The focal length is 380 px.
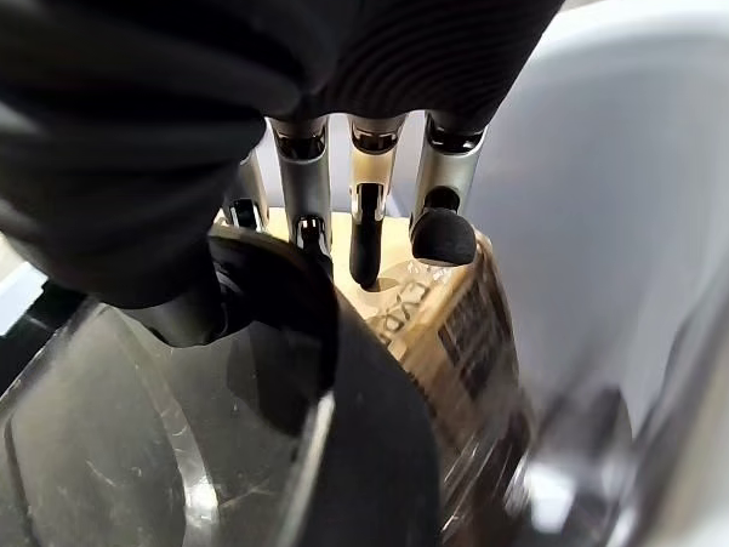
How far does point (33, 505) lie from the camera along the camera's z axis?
12.5 centimetres

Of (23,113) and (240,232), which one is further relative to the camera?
(240,232)

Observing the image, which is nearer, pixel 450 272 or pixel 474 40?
pixel 474 40

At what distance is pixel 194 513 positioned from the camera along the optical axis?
0.353ft

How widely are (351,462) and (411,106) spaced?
73 mm

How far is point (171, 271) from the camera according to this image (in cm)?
6.7

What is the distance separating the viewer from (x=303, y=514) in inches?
2.28

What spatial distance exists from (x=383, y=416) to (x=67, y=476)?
12.5cm

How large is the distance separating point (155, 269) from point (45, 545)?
0.127 m

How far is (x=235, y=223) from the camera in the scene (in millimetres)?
130

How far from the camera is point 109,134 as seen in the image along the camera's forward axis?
4.4cm

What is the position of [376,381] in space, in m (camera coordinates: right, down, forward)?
(0.003, 0.023, 0.082)

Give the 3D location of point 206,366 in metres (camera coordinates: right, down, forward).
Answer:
(-0.051, 0.030, 0.119)

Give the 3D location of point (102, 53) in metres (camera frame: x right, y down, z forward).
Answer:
(-0.027, -0.022, 0.039)

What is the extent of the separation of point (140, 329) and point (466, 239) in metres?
0.120

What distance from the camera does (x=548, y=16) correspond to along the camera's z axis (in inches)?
2.70

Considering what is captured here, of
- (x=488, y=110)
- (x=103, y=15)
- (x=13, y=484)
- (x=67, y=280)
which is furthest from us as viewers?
(x=13, y=484)

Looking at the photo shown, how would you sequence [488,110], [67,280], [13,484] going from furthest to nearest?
[13,484], [488,110], [67,280]

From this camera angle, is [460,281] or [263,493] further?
[460,281]

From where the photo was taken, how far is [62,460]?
13.0 cm

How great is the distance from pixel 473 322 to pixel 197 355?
0.343 ft

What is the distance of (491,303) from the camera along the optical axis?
16.7 centimetres

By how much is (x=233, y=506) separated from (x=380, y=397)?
60mm
